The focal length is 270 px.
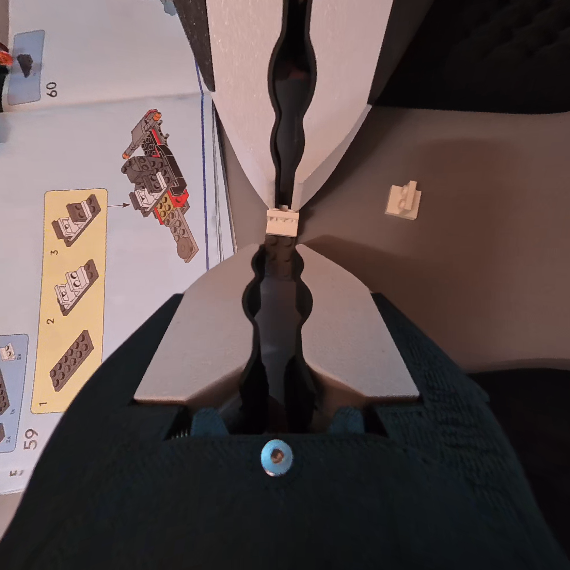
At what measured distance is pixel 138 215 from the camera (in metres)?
0.149

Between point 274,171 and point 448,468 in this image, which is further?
point 274,171

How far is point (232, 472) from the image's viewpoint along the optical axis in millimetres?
50

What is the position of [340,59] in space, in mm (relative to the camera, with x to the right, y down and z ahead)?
(20, -82, 94)

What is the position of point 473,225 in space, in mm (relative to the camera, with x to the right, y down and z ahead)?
(101, -33, 148)

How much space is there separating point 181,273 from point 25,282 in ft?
0.276

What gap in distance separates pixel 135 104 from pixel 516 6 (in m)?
0.218

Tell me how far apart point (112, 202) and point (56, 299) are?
60 mm

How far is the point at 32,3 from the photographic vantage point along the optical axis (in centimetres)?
16.3

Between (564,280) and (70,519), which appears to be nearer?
(70,519)

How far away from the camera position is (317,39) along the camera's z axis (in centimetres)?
9.1

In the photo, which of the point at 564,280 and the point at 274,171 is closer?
the point at 274,171

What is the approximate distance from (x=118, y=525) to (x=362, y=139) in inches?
6.98

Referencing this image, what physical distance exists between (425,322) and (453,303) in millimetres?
18

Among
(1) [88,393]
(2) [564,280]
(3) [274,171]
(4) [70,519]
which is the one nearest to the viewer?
(4) [70,519]

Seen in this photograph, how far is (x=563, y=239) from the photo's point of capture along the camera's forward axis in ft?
0.482

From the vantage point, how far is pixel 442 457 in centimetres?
5.6

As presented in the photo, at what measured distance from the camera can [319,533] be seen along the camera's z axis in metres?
0.044

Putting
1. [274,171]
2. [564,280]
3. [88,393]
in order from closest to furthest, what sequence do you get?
[88,393], [274,171], [564,280]

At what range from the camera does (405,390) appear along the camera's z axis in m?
0.067

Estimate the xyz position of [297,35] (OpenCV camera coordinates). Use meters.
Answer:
(0.006, -0.121, 0.124)

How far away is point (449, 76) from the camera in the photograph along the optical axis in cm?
14.1

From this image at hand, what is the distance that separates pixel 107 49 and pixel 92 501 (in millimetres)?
229
